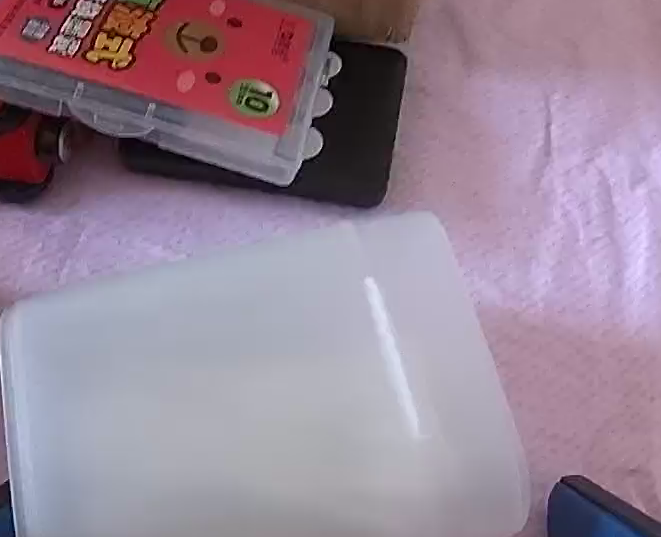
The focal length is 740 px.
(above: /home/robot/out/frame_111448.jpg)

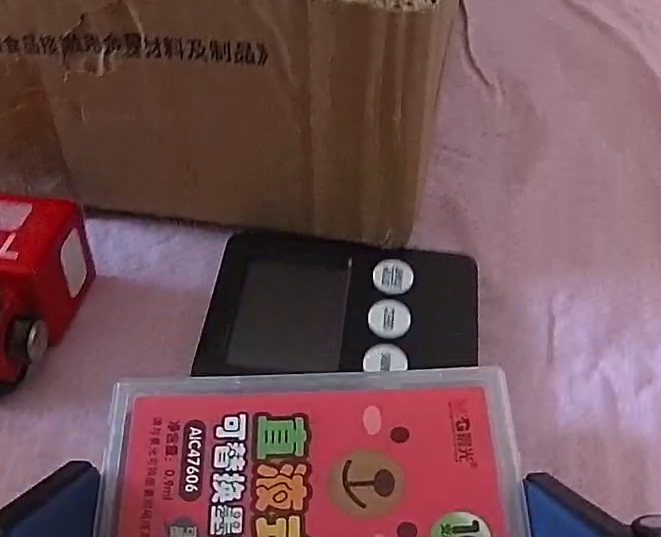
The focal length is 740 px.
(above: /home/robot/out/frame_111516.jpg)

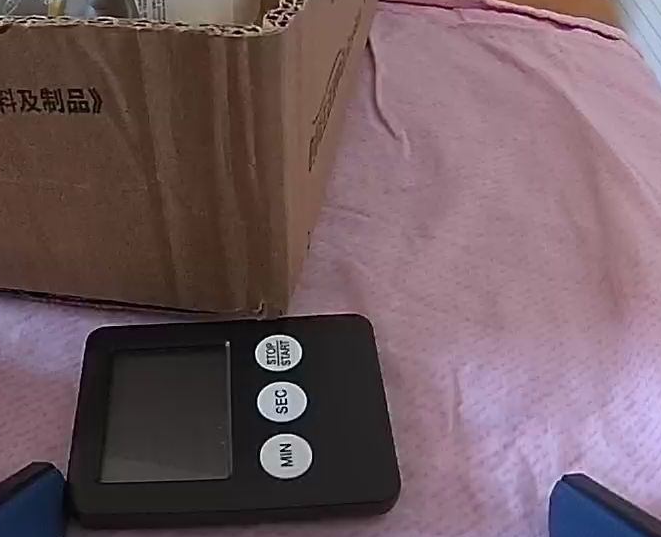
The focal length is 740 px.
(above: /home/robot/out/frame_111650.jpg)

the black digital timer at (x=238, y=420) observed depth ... 15.5 centimeters
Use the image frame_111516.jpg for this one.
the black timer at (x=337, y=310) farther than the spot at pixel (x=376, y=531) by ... 6.4 centimeters
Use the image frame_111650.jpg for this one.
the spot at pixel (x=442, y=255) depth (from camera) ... 21.0 centimeters
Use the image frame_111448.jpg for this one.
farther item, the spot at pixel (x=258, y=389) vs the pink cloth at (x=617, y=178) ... The pink cloth at (x=617, y=178)
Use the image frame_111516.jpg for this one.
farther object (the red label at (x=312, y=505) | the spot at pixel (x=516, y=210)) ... The spot at pixel (x=516, y=210)
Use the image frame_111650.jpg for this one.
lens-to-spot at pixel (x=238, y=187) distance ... 15.0 centimeters
